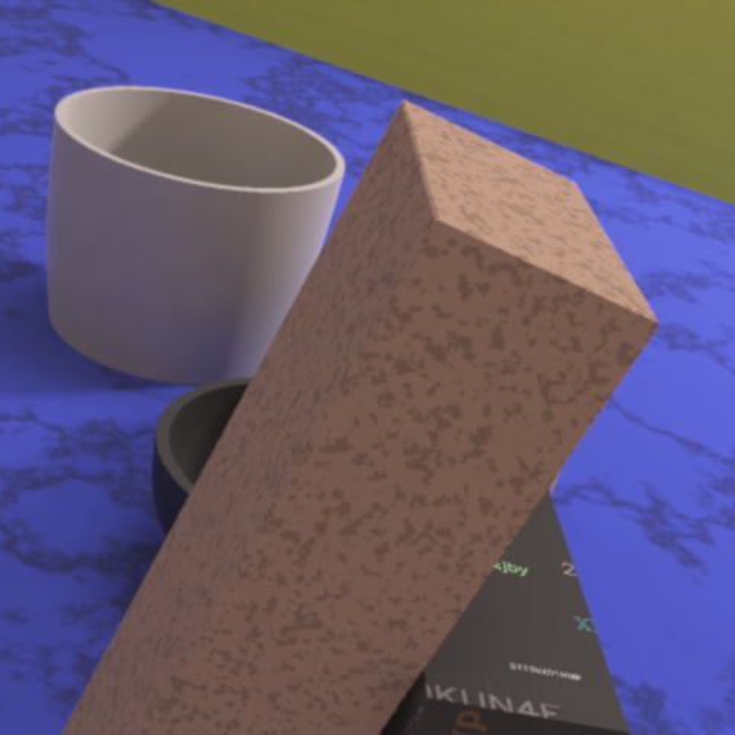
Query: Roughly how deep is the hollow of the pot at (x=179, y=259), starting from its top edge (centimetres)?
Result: 9.1
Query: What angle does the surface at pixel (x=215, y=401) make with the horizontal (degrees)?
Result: 88
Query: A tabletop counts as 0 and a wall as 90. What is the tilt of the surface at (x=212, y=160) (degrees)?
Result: 86
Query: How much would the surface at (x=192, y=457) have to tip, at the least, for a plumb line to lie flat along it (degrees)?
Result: 21
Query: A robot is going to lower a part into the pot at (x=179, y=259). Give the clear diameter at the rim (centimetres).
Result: 12.3
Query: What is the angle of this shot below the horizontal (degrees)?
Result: 25
